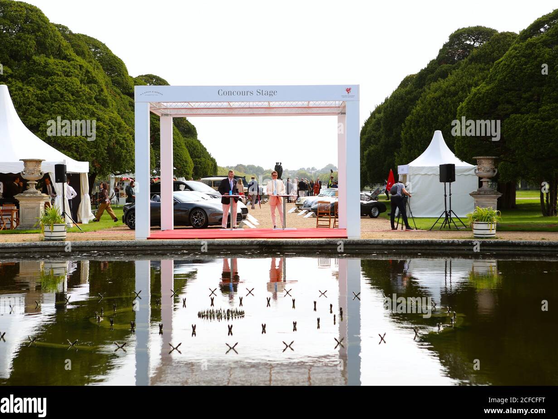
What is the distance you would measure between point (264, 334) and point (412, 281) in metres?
4.48

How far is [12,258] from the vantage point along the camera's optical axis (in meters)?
14.6

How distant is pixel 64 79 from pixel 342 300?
27.5 m

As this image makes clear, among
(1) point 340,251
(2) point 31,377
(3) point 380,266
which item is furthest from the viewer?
(1) point 340,251

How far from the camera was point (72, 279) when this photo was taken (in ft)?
36.0

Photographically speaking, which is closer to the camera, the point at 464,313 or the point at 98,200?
the point at 464,313

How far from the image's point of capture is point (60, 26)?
42907 millimetres

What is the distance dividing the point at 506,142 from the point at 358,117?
306 inches

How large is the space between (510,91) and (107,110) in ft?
81.1

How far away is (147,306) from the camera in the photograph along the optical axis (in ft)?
27.0

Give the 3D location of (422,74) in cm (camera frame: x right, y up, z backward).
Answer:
(1116, 1047, -4857)

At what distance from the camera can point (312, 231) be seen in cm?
1909

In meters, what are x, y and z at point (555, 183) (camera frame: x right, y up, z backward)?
(11.99, 1.13, -27.13)

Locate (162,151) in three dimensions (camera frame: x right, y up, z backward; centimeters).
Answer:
(-373, 187, -1995)

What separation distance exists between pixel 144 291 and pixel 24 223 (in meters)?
14.0

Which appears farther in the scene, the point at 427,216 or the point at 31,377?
the point at 427,216

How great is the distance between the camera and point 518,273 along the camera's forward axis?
11380mm

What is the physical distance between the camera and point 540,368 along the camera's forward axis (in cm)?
534

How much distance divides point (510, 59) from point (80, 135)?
67.2 ft

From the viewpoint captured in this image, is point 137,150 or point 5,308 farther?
point 137,150

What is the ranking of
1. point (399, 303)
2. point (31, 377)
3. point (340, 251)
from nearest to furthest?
point (31, 377) → point (399, 303) → point (340, 251)

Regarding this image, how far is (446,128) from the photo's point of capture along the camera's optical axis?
39.3 meters

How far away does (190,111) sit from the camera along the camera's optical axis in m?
19.1
